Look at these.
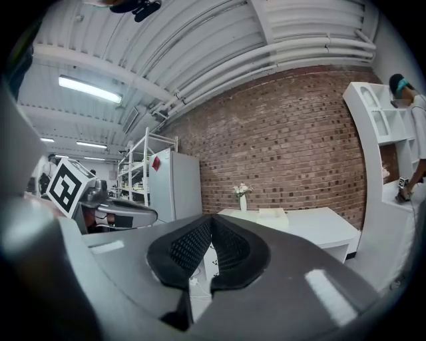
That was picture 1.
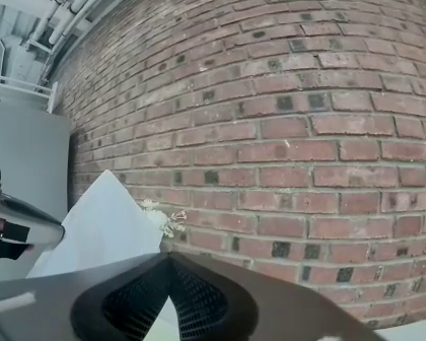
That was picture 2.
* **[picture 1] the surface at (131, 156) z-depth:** 70.5 inches.
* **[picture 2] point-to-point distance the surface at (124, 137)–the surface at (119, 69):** 15.0 inches.
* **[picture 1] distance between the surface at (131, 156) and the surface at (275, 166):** 101.5 inches.
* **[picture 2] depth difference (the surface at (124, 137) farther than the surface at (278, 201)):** 6.7 inches.
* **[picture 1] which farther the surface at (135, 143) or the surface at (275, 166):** The surface at (135, 143).
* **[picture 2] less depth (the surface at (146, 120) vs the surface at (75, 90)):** The surface at (146, 120).
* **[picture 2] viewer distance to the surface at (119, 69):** 22.8 inches.
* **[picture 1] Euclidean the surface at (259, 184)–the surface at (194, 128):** 53.3 inches.
